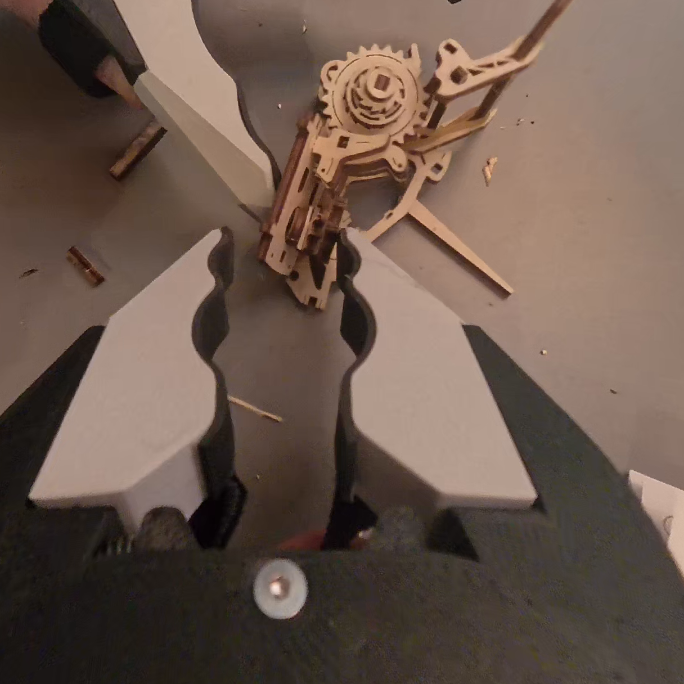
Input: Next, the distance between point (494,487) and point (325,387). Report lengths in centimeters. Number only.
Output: 9.2
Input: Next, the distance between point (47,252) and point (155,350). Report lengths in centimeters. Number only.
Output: 11.6
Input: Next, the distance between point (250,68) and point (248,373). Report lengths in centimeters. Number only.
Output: 13.5
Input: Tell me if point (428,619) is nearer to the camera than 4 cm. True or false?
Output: False.
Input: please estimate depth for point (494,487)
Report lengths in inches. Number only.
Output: 2.8
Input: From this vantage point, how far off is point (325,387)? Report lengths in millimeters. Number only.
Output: 159
